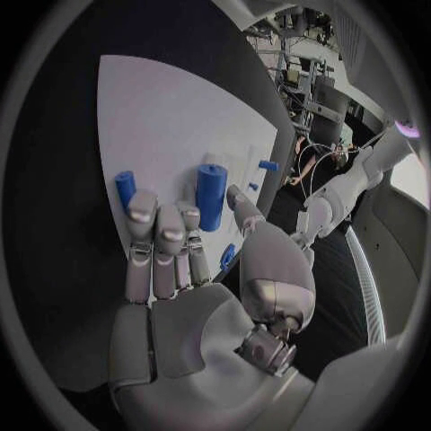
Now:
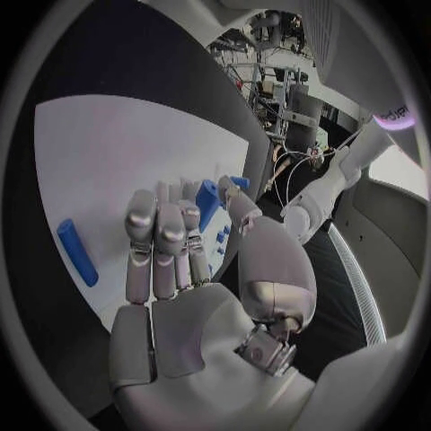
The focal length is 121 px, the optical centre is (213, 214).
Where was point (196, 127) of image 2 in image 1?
[233, 107]
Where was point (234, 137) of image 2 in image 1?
[265, 122]
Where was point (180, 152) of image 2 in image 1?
[219, 127]
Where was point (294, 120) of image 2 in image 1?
[319, 113]
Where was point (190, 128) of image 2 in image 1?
[229, 107]
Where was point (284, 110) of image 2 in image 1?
[309, 102]
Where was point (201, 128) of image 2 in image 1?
[238, 108]
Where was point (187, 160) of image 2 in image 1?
[224, 136]
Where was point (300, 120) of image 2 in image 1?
[325, 114]
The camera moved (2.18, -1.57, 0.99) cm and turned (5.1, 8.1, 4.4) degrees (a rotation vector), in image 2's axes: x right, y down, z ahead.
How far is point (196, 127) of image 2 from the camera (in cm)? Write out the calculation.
Match in image 1: (233, 107)
Lens distortion: too large to triangulate
Depth by eye ~ 14.5 cm
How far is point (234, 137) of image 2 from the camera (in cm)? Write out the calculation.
Match in image 1: (265, 122)
Lens distortion: too large to triangulate
Depth by eye ~ 24.0 cm
